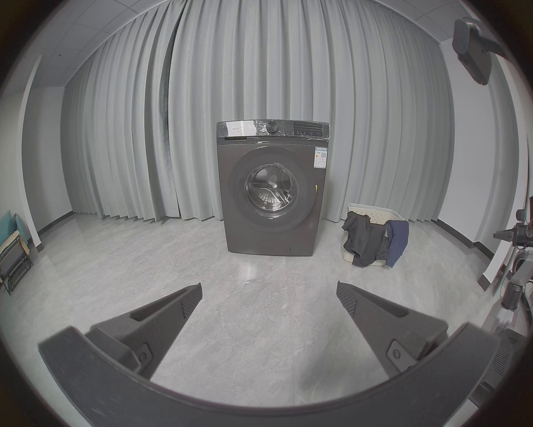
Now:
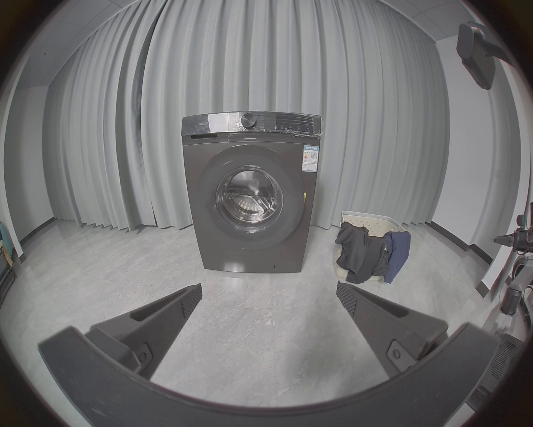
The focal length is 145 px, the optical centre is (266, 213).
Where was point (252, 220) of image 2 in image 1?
[272, 209]
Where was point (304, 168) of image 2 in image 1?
[315, 165]
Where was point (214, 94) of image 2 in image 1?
[235, 100]
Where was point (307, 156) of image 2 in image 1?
[318, 156]
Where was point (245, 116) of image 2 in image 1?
[269, 124]
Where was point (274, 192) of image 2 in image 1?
[290, 186]
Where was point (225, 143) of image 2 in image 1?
[253, 144]
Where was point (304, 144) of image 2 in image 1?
[316, 146]
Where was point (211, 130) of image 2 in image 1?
[242, 134]
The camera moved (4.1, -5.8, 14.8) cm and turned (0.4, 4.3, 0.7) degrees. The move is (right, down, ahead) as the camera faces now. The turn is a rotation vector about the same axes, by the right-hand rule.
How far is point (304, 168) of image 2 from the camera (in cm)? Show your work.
Match in image 1: (315, 165)
Lens distortion: small
Corrected for the turn = (315, 165) rotated by (-0.4, -4.3, -0.7) degrees = (302, 167)
Shift in x = 302 - 304 = -2 px, too small to triangulate
Depth: about 57.8 cm
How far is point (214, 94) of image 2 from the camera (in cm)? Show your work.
Match in image 1: (235, 100)
Lens distortion: too large to triangulate
Depth: about 84.2 cm
